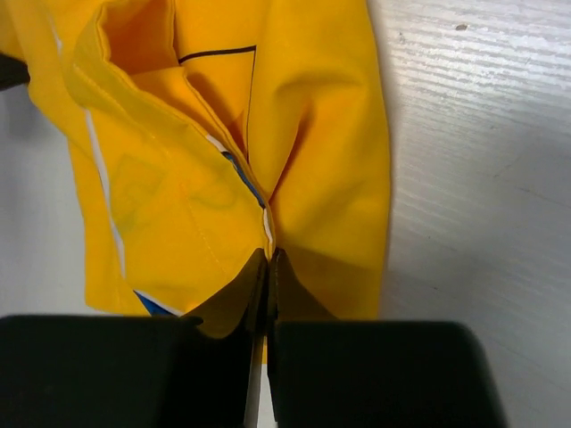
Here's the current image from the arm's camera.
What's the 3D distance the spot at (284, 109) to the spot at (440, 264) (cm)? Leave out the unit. 8
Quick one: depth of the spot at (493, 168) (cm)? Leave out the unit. 11
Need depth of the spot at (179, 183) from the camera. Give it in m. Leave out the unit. 0.17
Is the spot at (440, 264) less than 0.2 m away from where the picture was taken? yep
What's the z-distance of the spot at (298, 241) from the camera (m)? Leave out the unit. 0.14
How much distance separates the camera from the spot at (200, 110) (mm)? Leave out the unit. 150
